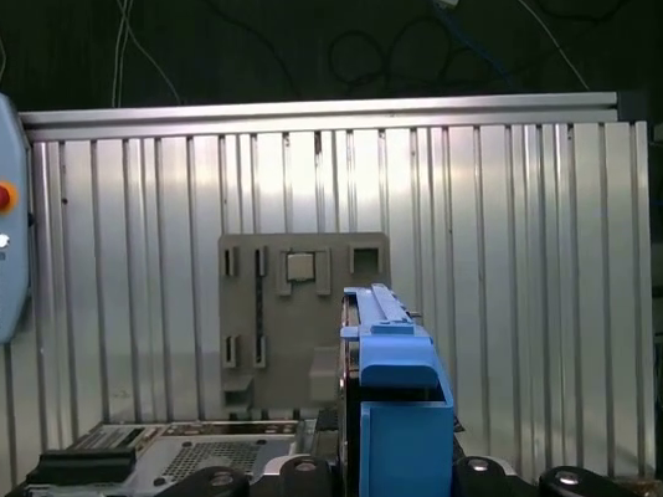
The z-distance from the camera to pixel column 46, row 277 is 628 millimetres.
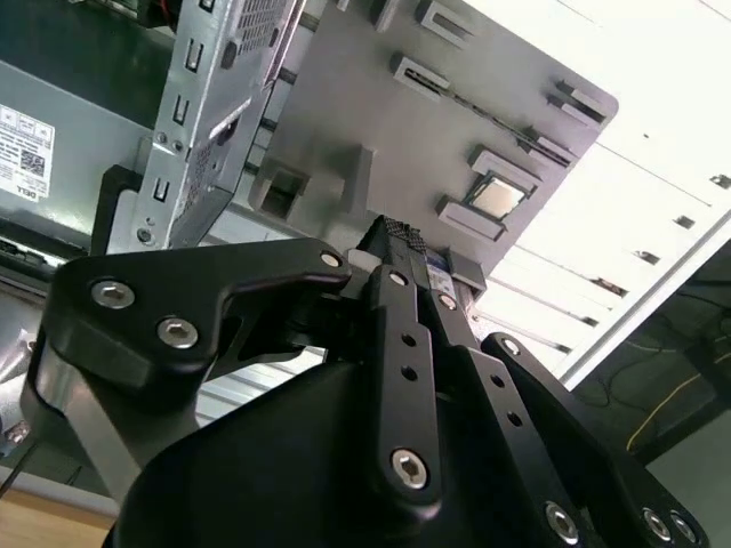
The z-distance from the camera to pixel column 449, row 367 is 104 millimetres.
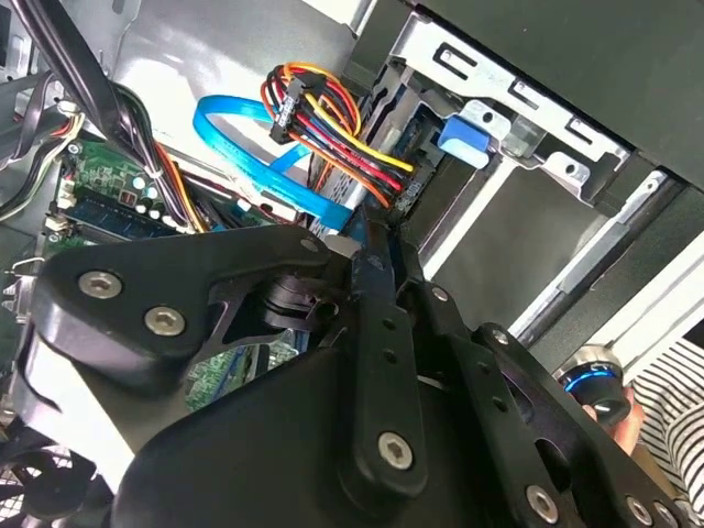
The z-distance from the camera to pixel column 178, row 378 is 70 millimetres.
